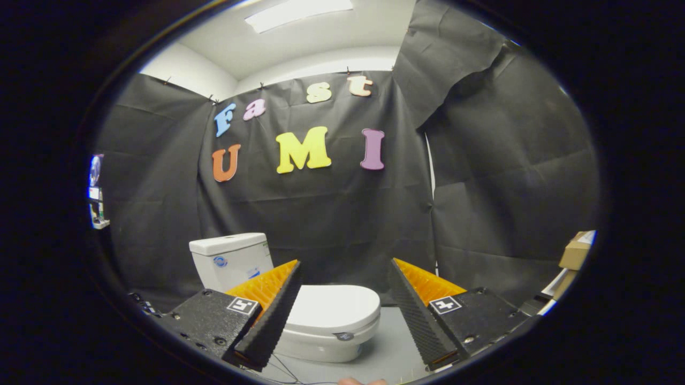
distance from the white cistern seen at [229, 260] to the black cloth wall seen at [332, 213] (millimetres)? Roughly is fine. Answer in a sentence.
The distance is about 765 millimeters.
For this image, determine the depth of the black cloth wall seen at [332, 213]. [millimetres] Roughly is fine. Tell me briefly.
Estimated at 1144 millimeters.
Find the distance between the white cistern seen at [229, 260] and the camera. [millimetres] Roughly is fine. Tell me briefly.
Roughly 457 millimeters from the viewpoint.
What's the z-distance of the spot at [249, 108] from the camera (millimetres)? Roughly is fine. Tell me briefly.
Maybe 1178 millimeters.
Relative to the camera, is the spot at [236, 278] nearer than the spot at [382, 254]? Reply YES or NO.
YES.
